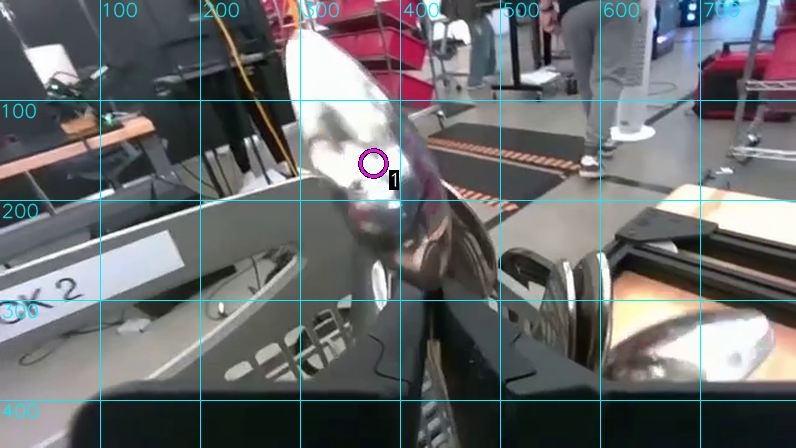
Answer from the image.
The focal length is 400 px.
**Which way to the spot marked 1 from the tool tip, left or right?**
left

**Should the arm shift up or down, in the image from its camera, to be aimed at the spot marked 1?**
up

